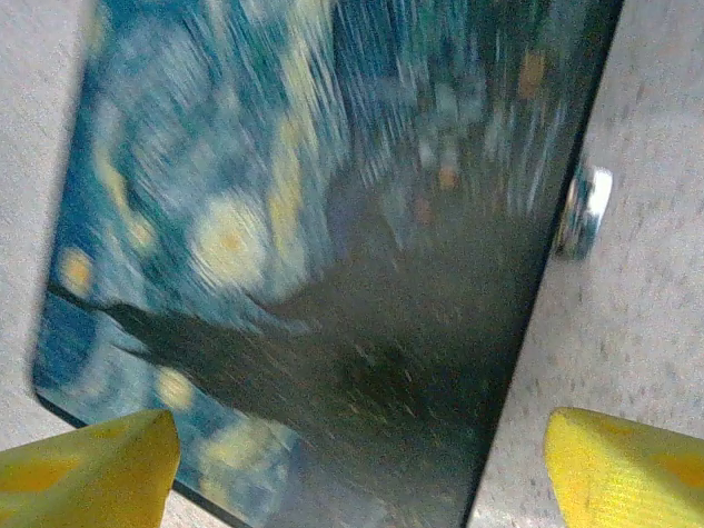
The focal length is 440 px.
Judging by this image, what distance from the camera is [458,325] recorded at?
10.9cm

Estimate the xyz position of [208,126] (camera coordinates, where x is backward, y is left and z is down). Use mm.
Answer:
(-139, 46, -44)

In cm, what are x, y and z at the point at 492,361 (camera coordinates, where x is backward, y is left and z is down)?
(-10.5, -3.4, 2.4)

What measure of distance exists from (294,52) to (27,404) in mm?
336

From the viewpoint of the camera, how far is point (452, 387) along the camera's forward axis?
0.109m

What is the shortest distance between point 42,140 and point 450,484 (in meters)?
0.351

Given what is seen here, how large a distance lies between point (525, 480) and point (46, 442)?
0.175m

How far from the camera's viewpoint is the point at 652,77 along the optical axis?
16.3cm

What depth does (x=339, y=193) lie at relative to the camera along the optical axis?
0.121 metres

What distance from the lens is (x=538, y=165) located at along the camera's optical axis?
10.2 cm

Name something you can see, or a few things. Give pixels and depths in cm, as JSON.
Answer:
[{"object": "box", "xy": [308, 220], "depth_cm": 12.5}]

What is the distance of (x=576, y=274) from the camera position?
6.82 inches

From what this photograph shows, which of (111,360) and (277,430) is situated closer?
(277,430)

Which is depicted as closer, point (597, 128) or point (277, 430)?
point (277, 430)

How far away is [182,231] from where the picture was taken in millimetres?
144

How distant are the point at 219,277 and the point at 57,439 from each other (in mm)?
68

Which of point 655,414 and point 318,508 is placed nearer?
point 318,508

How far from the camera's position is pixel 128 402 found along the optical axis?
0.505 feet
